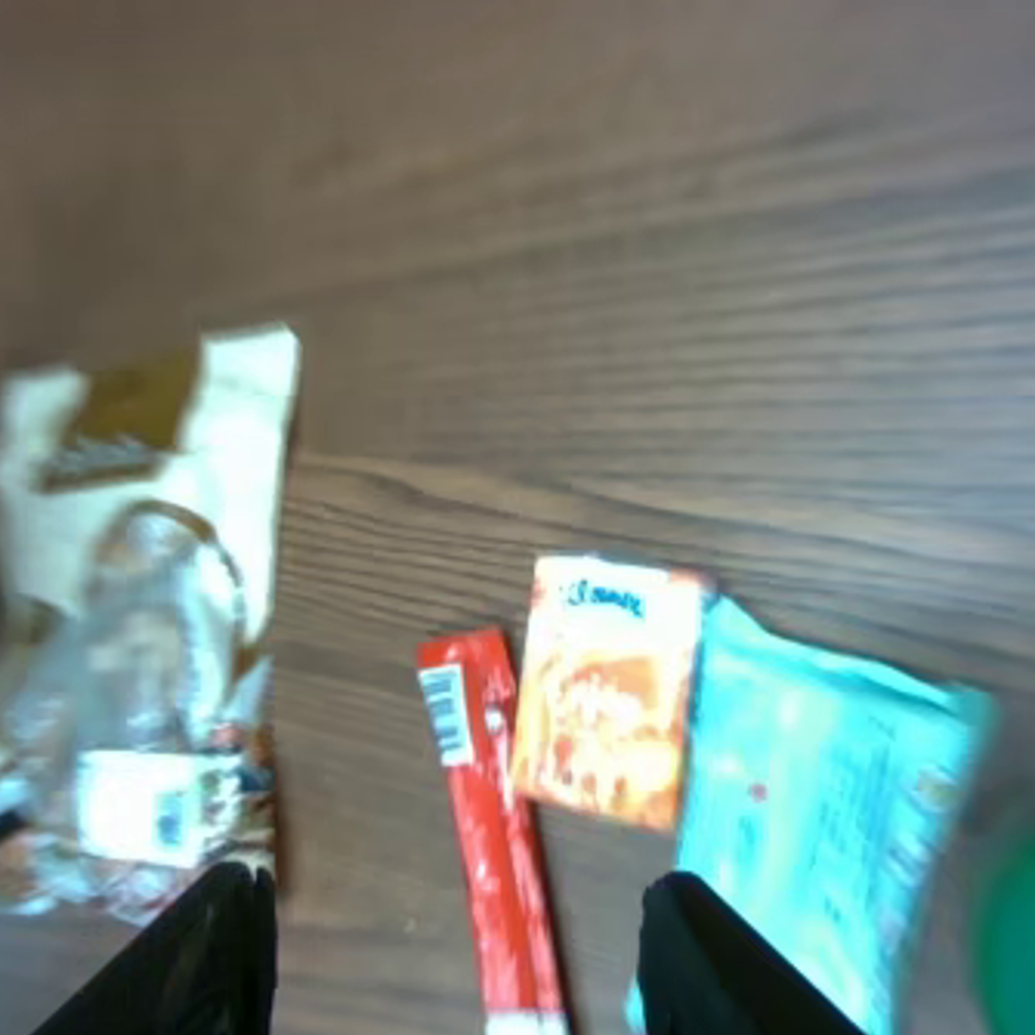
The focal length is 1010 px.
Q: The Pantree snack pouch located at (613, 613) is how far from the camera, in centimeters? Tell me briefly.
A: From the lens, the Pantree snack pouch located at (613, 613) is about 30.9 centimeters away.
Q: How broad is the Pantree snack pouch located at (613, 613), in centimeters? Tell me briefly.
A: The breadth of the Pantree snack pouch located at (613, 613) is about 5.3 centimeters.
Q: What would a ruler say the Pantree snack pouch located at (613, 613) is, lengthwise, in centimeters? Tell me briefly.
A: Physically, the Pantree snack pouch located at (613, 613) is about 8.1 centimeters in length.
